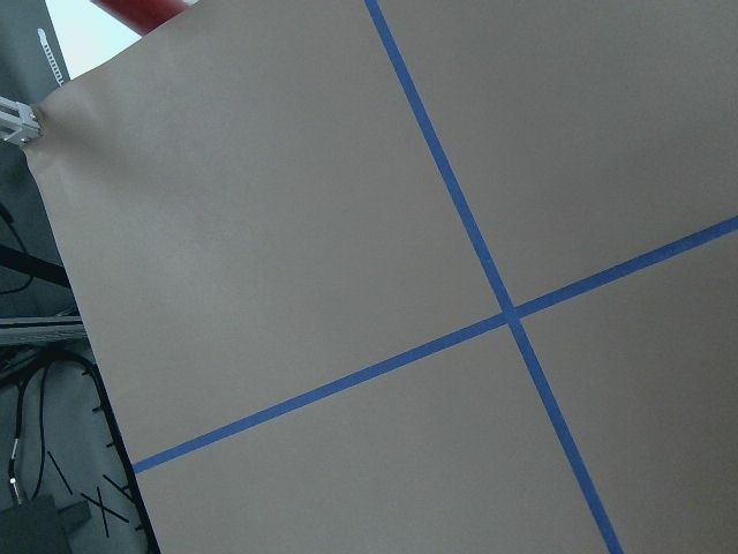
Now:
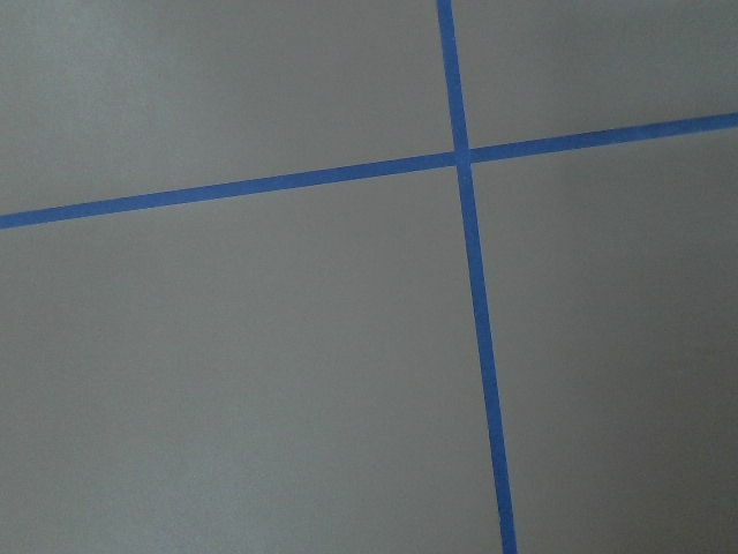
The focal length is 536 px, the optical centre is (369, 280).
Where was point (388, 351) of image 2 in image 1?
[497, 492]
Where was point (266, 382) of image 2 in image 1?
[404, 539]
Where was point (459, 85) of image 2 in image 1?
[490, 259]
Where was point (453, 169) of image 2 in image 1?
[506, 326]
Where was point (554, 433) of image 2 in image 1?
[668, 536]
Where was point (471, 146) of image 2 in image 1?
[515, 304]
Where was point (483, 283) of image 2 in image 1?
[561, 416]
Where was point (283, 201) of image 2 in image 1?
[377, 386]
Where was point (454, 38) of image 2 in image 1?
[475, 223]
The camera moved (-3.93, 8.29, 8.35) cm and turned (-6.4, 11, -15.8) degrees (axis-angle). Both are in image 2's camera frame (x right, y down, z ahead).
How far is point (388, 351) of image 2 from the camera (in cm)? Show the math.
Same point in image 1: (497, 492)
Lens distortion: small
Without the rotation = (497, 492) rotated by (6.4, -11, 15.8) degrees = (339, 434)
Disparity in y = 434 - 351 = 83 px
Pixels from centre = 434 - 280 = 154 px
Depth = (focal length · move down - pixels from centre · move ahead) / disparity = (536 · 8.29 - 154 · 8.35) / 83 = (4443.44 - 1285.9) / 83 = 3157.54 / 83 = 38.0 cm
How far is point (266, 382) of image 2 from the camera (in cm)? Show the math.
Same point in image 1: (404, 539)
Lens distortion: small
Without the rotation = (404, 539) rotated by (6.4, -11, 15.8) degrees = (240, 459)
Disparity in y = 459 - 382 = 77 px
Pixels from centre = 459 - 280 = 179 px
Depth = (focal length · move down - pixels from centre · move ahead) / disparity = (536 · 8.29 - 179 · 8.35) / 77 = (4443.44 - 1494.65) / 77 = 2948.79 / 77 = 38.3 cm
